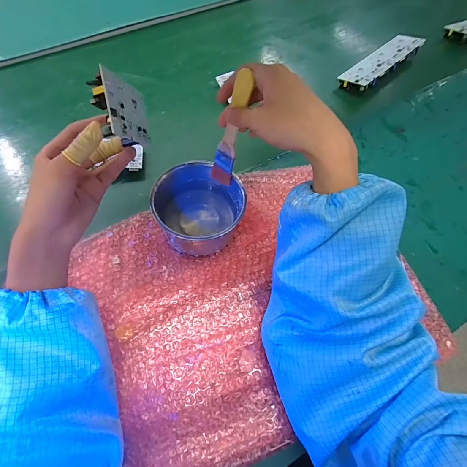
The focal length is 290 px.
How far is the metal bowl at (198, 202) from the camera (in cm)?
39.8
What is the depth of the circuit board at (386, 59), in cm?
62.5
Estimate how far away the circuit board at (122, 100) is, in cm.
30.2
